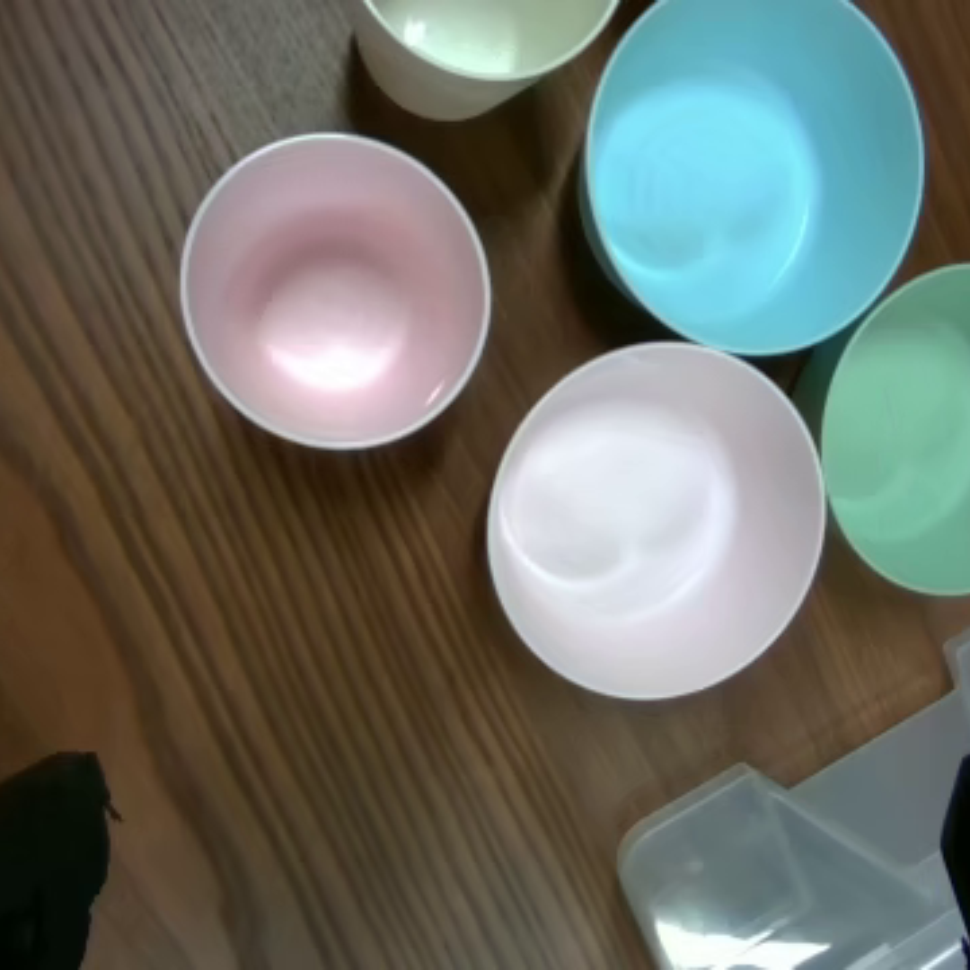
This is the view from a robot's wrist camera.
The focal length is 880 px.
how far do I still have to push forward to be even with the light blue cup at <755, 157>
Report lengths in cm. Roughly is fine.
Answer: 27 cm
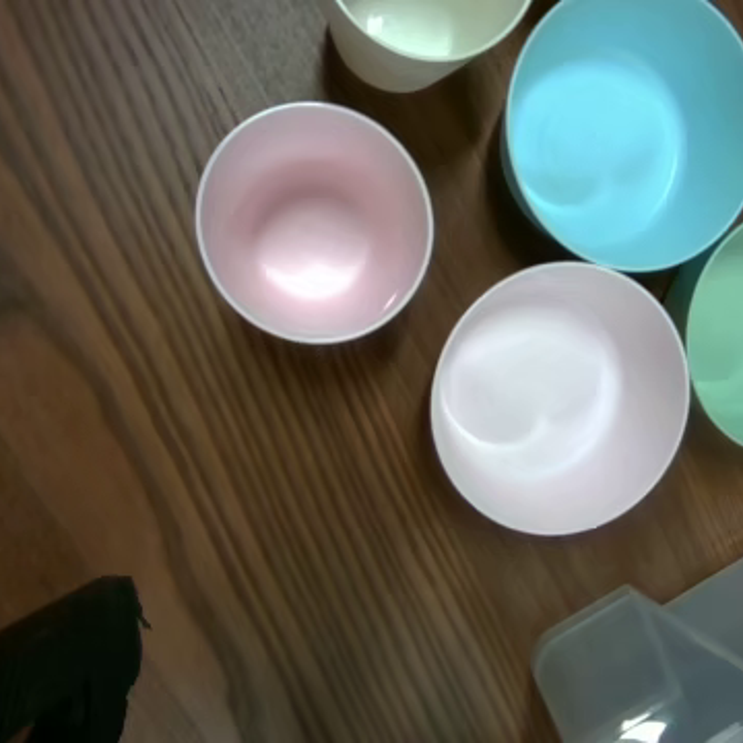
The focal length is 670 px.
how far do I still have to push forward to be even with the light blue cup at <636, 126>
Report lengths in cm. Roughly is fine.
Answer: 27 cm
